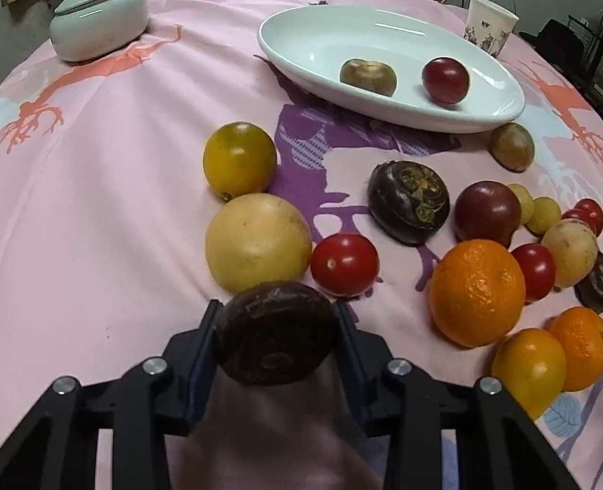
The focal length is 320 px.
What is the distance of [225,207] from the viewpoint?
131 mm

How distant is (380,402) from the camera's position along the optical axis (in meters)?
0.071

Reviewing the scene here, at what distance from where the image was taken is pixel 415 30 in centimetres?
29.9

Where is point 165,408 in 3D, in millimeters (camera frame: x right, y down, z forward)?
(-33, 42, 66)

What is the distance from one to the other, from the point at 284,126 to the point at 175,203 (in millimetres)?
87

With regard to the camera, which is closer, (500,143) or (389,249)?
(389,249)

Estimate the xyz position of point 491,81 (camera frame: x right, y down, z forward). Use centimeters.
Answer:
(20.2, -16.4, 25.2)

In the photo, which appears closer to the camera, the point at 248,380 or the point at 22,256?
the point at 248,380

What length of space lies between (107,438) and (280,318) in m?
0.093

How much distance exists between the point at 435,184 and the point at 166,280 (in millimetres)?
140

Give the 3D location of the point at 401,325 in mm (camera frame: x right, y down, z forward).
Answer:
(45, 36, 134)

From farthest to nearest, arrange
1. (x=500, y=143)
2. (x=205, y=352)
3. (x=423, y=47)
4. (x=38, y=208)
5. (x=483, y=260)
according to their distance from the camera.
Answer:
(x=423, y=47) > (x=500, y=143) > (x=38, y=208) > (x=483, y=260) > (x=205, y=352)

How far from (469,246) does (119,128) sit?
23.0cm

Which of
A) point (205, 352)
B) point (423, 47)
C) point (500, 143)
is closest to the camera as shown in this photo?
point (205, 352)

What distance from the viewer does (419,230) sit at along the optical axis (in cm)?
14.2

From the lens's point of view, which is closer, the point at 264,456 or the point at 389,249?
the point at 264,456

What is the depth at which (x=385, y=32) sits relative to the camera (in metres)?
0.301

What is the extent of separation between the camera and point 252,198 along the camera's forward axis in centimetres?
13.1

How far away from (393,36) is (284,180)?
0.272 m

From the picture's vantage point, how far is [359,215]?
16.4 centimetres

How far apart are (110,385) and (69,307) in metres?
0.076

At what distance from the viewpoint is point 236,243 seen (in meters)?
0.119

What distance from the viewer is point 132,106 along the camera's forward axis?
0.205 meters
